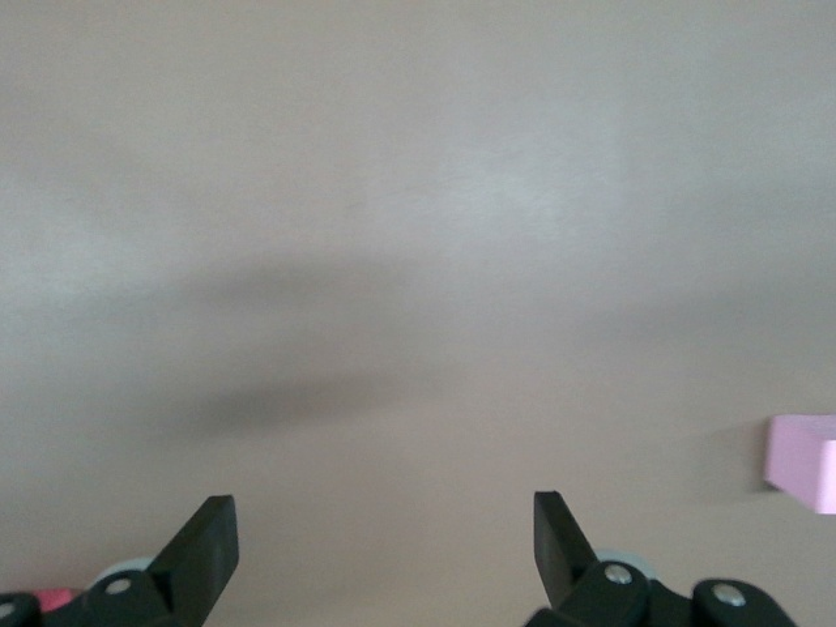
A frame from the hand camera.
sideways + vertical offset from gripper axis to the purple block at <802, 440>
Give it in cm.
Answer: Shift 32.9 cm right and 7.3 cm down.
